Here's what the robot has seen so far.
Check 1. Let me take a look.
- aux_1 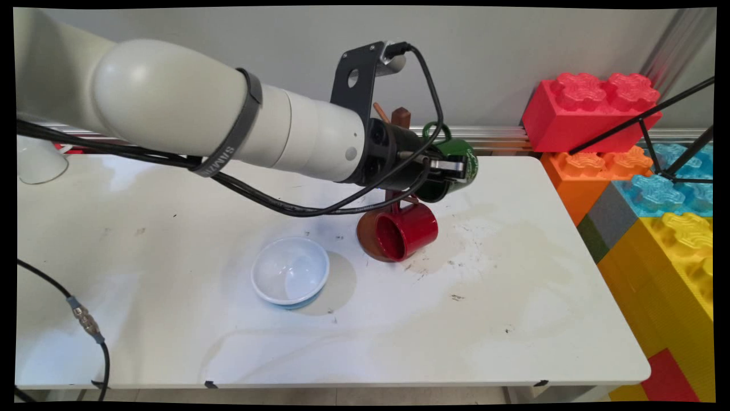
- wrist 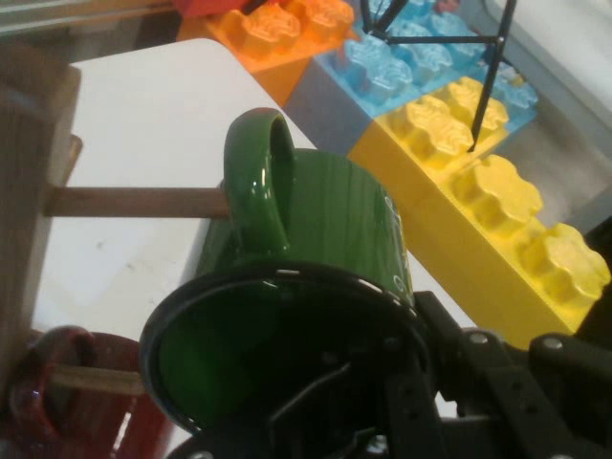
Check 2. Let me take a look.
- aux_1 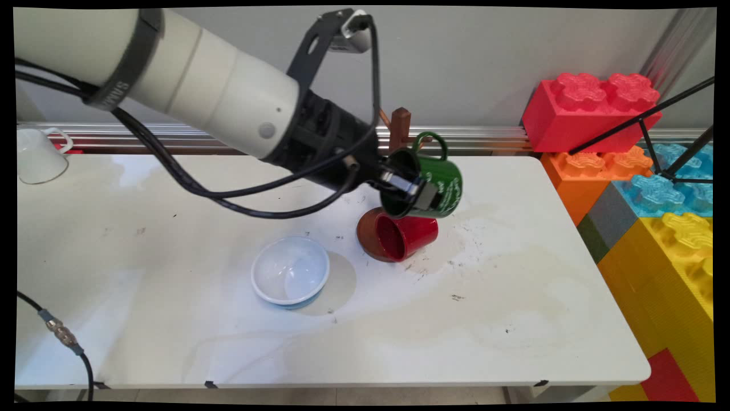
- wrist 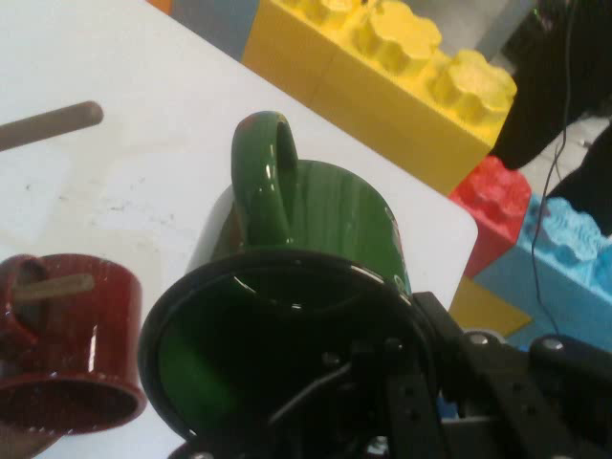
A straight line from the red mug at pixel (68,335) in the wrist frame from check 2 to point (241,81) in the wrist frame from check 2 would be 422 mm long.
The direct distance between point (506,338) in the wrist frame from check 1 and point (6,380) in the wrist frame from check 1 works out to 825 mm.
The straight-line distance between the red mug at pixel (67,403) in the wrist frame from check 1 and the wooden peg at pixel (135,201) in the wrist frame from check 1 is 158 mm.
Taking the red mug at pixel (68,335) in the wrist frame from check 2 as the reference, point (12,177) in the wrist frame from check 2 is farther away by 183 mm.
